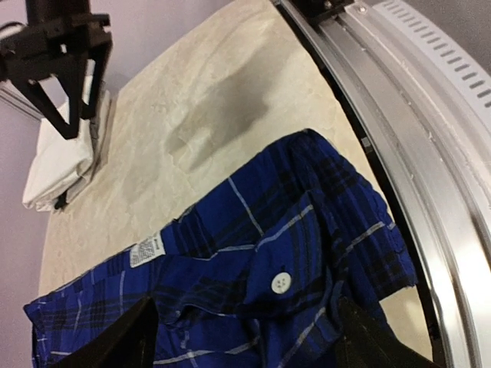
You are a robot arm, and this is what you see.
Input: how much do we translate the arm in the plane at right angles to the fingers to target the plaid shirt at (297, 214)
A rough figure will do.
Output: right by 31 millimetres, then up by 4 millimetres
Input: remaining gripper advance to the white label at (149, 249)? A rough figure will do.
Output: ~132 millimetres
Input: What's the horizontal offset of the white button at (281, 281) from the tool tip in this view? A rough figure will do.
Output: right by 21 millimetres
Input: How far ahead of the fingertips, along the approach axis, is the white button at (281, 281)? A rough figure will do.
Output: ~39 millimetres
